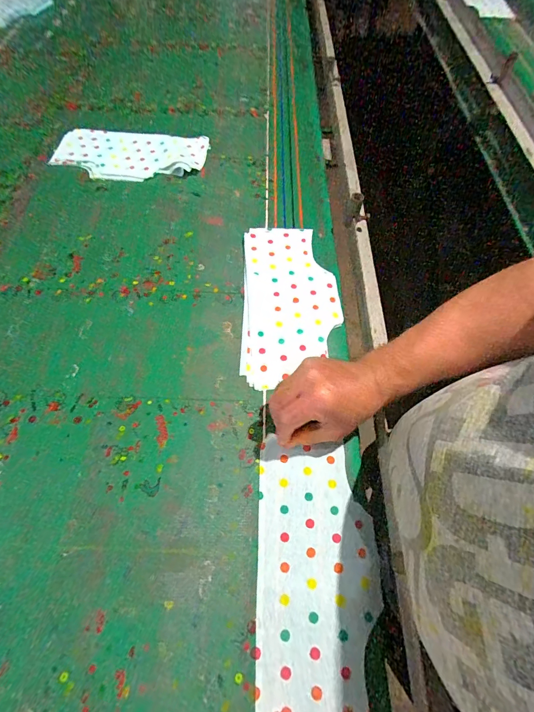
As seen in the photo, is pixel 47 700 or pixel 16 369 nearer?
pixel 47 700

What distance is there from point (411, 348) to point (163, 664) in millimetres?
397

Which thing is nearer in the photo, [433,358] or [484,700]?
[484,700]

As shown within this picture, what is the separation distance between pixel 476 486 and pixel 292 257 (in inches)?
16.94

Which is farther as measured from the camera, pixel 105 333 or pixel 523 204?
pixel 523 204

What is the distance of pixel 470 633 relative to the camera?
22.6 cm

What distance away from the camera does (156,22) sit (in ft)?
3.701

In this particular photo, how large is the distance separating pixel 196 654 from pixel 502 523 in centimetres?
30.2

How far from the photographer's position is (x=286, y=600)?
351 millimetres

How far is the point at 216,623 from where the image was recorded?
1.122 ft

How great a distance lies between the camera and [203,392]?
0.458 m

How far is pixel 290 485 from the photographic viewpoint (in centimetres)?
40.1

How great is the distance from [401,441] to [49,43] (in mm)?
1462

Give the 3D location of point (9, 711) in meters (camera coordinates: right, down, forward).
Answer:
(-0.229, 0.317, 0.309)

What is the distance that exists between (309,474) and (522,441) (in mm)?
227

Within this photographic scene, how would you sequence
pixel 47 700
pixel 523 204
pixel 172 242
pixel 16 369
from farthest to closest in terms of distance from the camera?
pixel 523 204 → pixel 172 242 → pixel 16 369 → pixel 47 700

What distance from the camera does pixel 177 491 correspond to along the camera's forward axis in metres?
0.398

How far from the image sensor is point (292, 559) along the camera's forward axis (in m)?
0.368

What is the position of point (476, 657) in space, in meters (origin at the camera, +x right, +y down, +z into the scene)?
(0.135, 0.194, 0.223)

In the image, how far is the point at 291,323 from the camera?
50.8cm

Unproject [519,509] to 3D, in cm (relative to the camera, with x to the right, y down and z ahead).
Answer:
(15.3, 9.3, 21.0)

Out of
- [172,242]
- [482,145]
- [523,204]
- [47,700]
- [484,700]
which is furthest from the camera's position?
[482,145]

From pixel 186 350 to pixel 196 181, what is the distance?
379 mm
